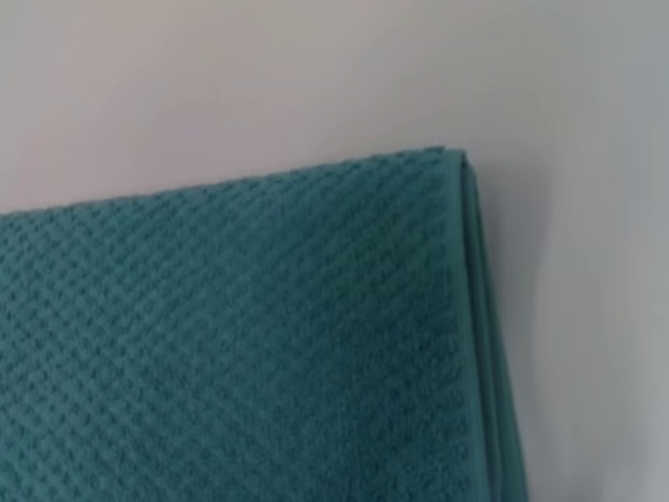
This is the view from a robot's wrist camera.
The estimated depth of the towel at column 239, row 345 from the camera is 240 mm.
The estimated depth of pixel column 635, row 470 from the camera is 225 mm.
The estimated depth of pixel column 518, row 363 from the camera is 235 mm.
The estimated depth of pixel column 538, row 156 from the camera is 250 mm.
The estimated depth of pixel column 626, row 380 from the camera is 231 mm.
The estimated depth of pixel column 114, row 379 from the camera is 244 mm.
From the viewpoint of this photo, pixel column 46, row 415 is 245 mm away.
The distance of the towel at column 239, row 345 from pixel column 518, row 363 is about 102 mm.
